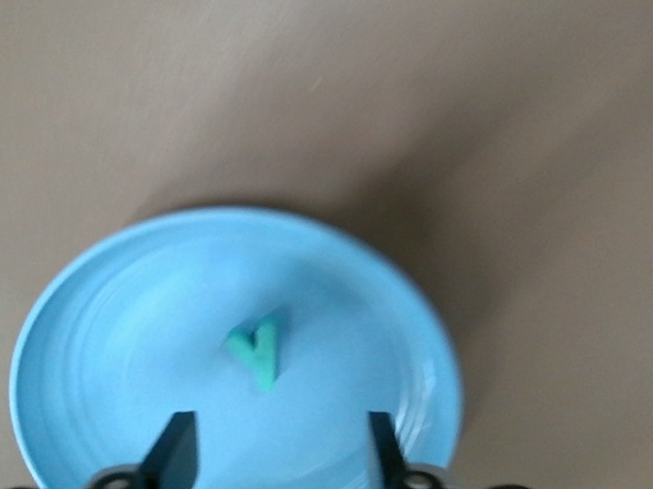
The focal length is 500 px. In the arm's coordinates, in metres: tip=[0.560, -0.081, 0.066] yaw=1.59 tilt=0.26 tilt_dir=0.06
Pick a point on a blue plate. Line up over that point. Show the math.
Blue plate: at (122, 349)
Where the gripper would land: (287, 336)
Error right in the image ≈ -0.076 m
Error up in the image ≈ -0.005 m
Image right, in the arm's axes = (cos(yaw), sin(yaw)) = (cos(1.59), sin(1.59)) = (-0.019, 1.000)
Image up, in the arm's axes = (-sin(yaw), cos(yaw)) = (-1.000, -0.019)
Move = error right · image right + error up · image up = -0.076 · (-0.019, 1.000) + (-0.005) · (-1.000, -0.019) = (0.006, -0.076) m
Target = tip + move = (0.560, -0.081) + (0.006, -0.076) = (0.566, -0.157) m
Distance to move = √(0.006² + (-0.076)²) = 0.076 m
Already lined up (within 0.02 m)? 0.076 ≥ 0.02, so no
